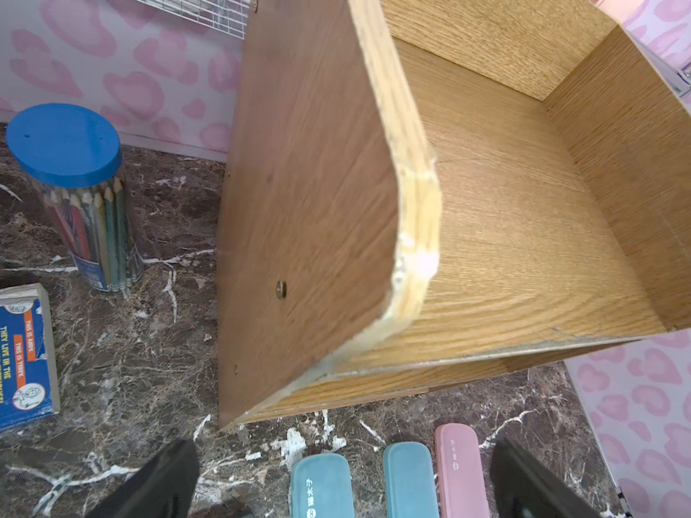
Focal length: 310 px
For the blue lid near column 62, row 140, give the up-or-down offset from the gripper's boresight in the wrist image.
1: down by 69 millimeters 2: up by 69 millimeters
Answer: 2
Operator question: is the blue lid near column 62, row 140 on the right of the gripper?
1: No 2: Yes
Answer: 1
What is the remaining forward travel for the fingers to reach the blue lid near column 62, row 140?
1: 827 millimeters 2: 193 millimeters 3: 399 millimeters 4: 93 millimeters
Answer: 2
